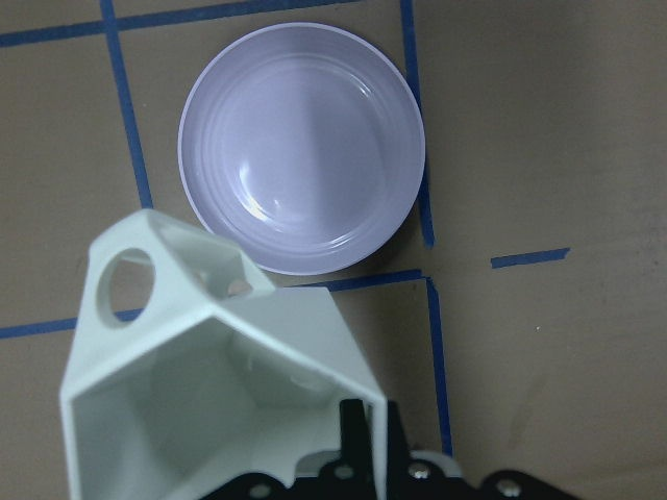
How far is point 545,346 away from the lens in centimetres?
46.3

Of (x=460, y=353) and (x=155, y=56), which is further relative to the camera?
(x=460, y=353)

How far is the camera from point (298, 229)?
0.421m

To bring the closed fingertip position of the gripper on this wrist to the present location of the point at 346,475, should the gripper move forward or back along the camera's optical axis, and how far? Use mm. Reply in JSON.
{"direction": "back", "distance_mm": 50}

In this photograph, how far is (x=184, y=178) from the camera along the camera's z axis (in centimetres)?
38.9

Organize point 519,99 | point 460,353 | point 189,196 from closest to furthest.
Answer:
point 189,196 < point 519,99 < point 460,353

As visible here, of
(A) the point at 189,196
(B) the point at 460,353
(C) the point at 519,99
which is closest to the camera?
(A) the point at 189,196

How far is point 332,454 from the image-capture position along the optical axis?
131mm

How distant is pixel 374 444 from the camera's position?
0.128 meters

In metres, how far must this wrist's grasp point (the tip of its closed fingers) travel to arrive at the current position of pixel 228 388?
0.094

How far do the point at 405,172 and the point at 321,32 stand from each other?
13.0 centimetres

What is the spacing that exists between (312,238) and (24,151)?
0.252 m

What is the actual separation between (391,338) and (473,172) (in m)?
0.169

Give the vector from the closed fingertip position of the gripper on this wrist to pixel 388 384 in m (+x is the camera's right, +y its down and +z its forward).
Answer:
(0.036, 0.072, 0.302)

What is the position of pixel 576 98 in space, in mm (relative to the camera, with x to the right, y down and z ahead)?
(208, -131, 419)

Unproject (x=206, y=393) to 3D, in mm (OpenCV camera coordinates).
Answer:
(-59, 64, 215)

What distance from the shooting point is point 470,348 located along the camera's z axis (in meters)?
0.459

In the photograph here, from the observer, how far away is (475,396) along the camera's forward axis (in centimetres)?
46.9

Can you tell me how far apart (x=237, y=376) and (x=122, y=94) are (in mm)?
282

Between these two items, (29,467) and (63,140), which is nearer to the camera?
(63,140)

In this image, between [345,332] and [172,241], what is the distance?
0.078 metres

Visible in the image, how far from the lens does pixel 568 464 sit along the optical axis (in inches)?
19.26

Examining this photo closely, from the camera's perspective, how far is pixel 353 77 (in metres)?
0.397

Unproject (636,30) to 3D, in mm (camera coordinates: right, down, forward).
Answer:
(255, -187, 410)

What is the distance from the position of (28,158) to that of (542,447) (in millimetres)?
548

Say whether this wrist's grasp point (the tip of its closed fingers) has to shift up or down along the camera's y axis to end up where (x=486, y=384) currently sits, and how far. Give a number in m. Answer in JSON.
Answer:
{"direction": "down", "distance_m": 0.073}

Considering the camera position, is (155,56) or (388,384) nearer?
(155,56)
